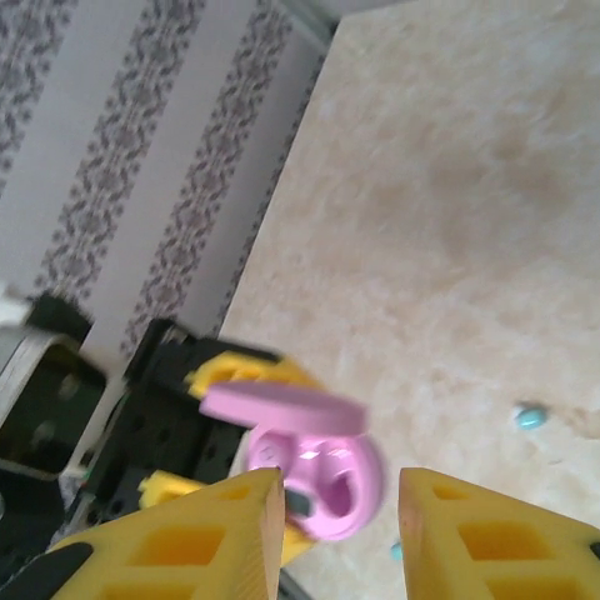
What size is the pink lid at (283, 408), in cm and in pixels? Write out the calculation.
True size ≈ 5.4 cm
Edges: (205, 397), (365, 420)
Size in the image = √((365 − 205)² + (420 − 397)²) = 162 px
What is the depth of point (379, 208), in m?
0.59
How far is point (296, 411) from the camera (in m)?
0.14
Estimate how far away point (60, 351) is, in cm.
16.3
